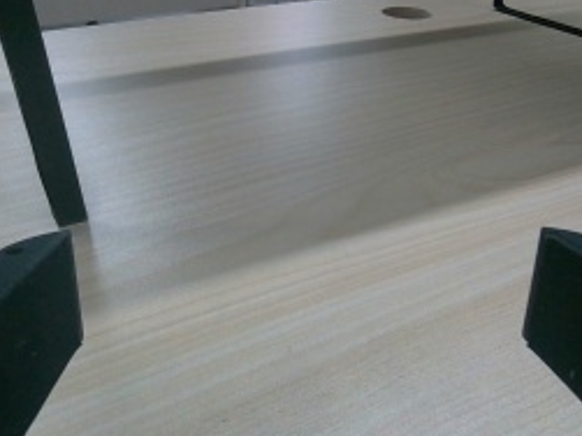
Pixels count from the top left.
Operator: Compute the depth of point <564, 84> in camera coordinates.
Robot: 322mm.
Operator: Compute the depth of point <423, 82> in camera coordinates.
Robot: 315mm.
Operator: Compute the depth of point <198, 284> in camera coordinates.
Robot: 158mm.
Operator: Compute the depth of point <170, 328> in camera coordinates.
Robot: 143mm.
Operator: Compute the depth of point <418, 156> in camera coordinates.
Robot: 235mm.
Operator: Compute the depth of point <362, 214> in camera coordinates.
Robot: 194mm.
